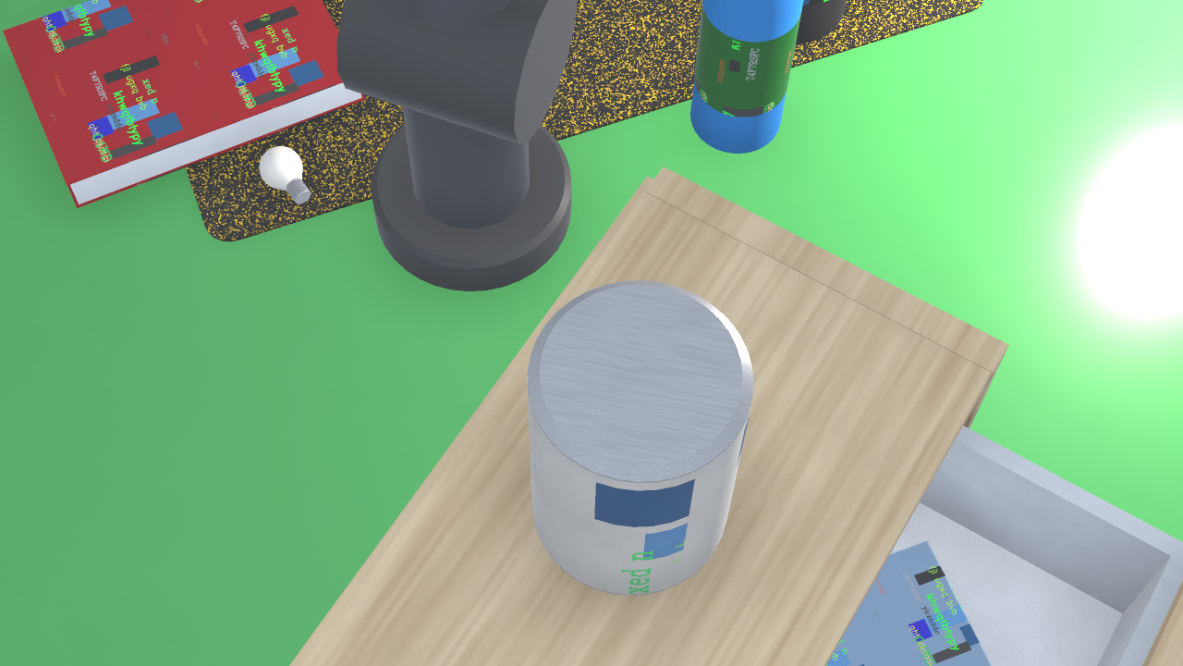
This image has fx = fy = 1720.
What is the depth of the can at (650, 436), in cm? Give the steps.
Actual size ≈ 7.2 cm
Edge pixels: (529, 441), (744, 433)
Size in pixels = sqrt((744 - 529)^2 + (441 - 433)^2) = 215 px
Depth = focal length * actual size / size in pixels = 1720 * 7.2 / 215 = 57.6 cm
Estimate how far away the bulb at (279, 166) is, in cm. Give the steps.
Actual size ≈ 3.1 cm
Edge pixels: (262, 155), (303, 182)
Size in pixels = sqrt((303 - 262)^2 + (182 - 155)^2) = 49 px
Depth = focal length * actual size / size in pixels = 1720 * 3.1 / 49 = 108.8 cm
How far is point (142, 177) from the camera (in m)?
1.10
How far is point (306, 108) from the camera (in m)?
1.12
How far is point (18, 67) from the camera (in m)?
1.11
